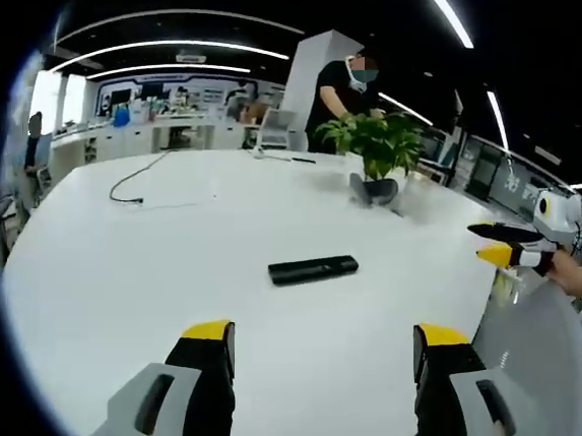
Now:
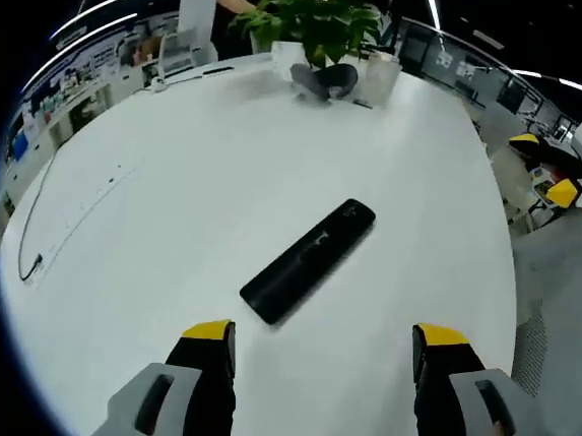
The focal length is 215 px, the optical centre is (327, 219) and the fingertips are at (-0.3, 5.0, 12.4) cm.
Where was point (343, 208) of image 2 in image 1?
[342, 259]
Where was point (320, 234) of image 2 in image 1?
[322, 263]
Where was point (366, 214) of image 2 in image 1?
[353, 265]
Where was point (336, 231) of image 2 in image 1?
[333, 267]
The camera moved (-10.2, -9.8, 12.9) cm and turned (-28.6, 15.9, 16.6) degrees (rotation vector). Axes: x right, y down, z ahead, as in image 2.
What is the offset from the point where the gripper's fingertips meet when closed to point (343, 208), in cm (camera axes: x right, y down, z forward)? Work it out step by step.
Same point in image 1: (342, 259)
Lens distortion: small
Corrected for the turn = (342, 259) rotated by (28.6, -15.9, -16.6) degrees = (276, 152)
Shift in x = 276 - 343 = -67 px
Pixels from centre = 276 - 327 = -51 px
Depth = (focal length · move right - pixels from centre · move ahead) / shift = (215 · (-10.2) - (-51) · 12.9) / (-67) = (-2193 - (-657.9)) / (-67) = -1535.1 / (-67) = 22.9 cm
Right of the camera = (x - centre x) · depth / focal length = (343 - 327) · 22.9 / 215 = 1.7 cm
Down from the camera = (y - centre y) · depth / focal length = (208 - 219) · 22.9 / 215 = -1.2 cm
From the fingertips = (right, down, depth) - fingertips = (1.7, -1.2, 22.9) - (-0.3, 5.0, 12.4) = (2.0, -6.2, 10.5) cm
If I closed now, would that point be between the fingertips? no
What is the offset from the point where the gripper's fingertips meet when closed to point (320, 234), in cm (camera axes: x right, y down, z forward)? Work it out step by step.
Same point in image 1: (322, 263)
Lens distortion: small
Corrected for the turn = (322, 263) rotated by (28.6, -15.9, -16.6) degrees = (257, 163)
Shift in y = 163 - 234 = -71 px
Pixels from centre = 163 - 219 = -56 px
Depth = (focal length · move down - pixels from centre · move ahead) / shift = (215 · (-9.8) - (-56) · 12.9) / (-71) = (-2107 - (-722.4)) / (-71) = -1384.6 / (-71) = 19.5 cm
Right of the camera = (x - centre x) · depth / focal length = (320 - 327) · 19.5 / 215 = -0.6 cm
Down from the camera = (y - centre y) · depth / focal length = (234 - 219) · 19.5 / 215 = 1.4 cm
From the fingertips = (right, down, depth) - fingertips = (-0.6, 1.4, 19.5) - (-0.3, 5.0, 12.4) = (-0.3, -3.6, 7.1) cm
If I closed now, would that point be between the fingertips? no
